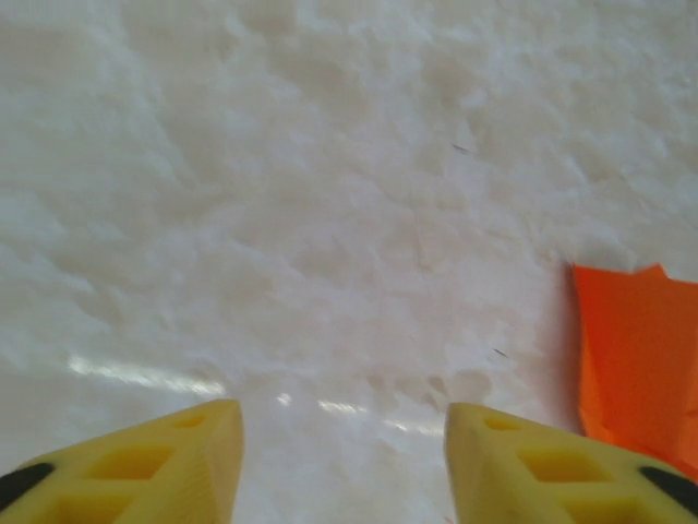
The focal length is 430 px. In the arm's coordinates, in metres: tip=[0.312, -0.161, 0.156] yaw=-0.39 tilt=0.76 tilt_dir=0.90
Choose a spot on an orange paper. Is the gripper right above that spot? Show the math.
Orange paper: pixel (638, 401)
Spot straight below the gripper: (274, 399)
Gap right in the picture ≈ 0.204 m
Gap up in the picture ≈ 0.000 m
Picture right, in the arm's axes = (cos(yaw), sin(yaw)) = (cos(-0.39), sin(-0.39)) = (0.925, -0.380)
Picture up, in the arm's axes = (-sin(yaw), cos(yaw)) = (0.380, 0.925)
Move = gap right × picture right + gap up × picture up = 0.204 × (0.925, -0.380) + 0.000 × (0.380, 0.925) = (0.189, -0.078) m
Goal = tip + move = (0.312, -0.161) + (0.189, -0.078) = (0.501, -0.239) m
Distance to move = √(0.189² + (-0.078)²) = 0.204 m
Lined up (within 0.02 m)? 0.204 ≥ 0.02, so no
